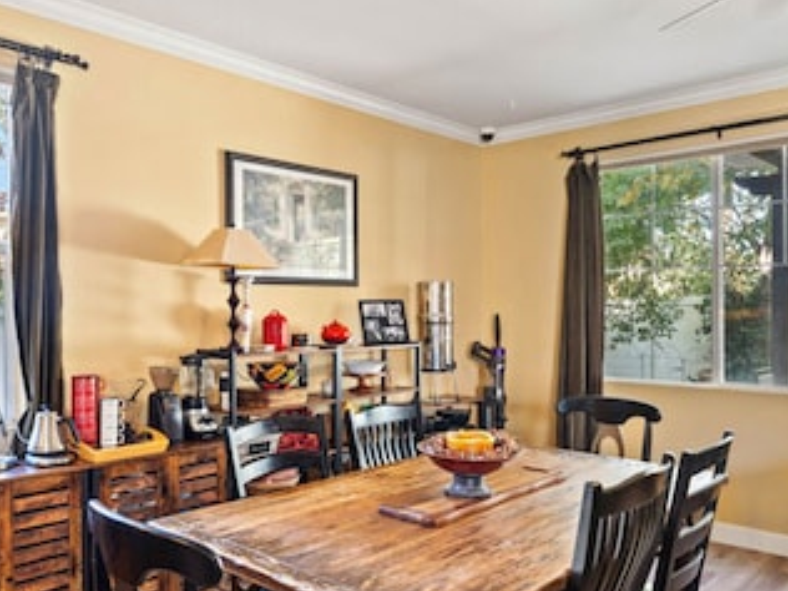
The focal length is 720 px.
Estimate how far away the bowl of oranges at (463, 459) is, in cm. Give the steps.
Edges: (420, 450), (518, 450)
Real size ≈ 32.0 cm
Size in the image = 518 − 420 = 98 px
Depth = focal length × real size ÷ size in the image = 720 × 32.0 ÷ 98 = 235.1 cm
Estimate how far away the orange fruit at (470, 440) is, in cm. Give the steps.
Edges: (444, 441), (496, 441)
Real size ≈ 17.3 cm
Size in the image = 496 − 444 = 52 px
Depth = focal length × real size ÷ size in the image = 720 × 17.3 ÷ 52 = 239.5 cm
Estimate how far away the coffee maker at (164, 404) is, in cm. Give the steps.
Edges: (169, 366), (173, 444)
Real size ≈ 35.8 cm
Size in the image = √((173 − 169)² + (444 − 366)²) = 78 px
Depth = focal length × real size ÷ size in the image = 720 × 35.8 ÷ 78 = 330.5 cm
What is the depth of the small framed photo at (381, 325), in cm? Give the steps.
Edges: (359, 322), (409, 322)
Real size ≈ 32.3 cm
Size in the image = 409 − 359 = 50 px
Depth = focal length × real size ÷ size in the image = 720 × 32.3 ÷ 50 = 465.1 cm
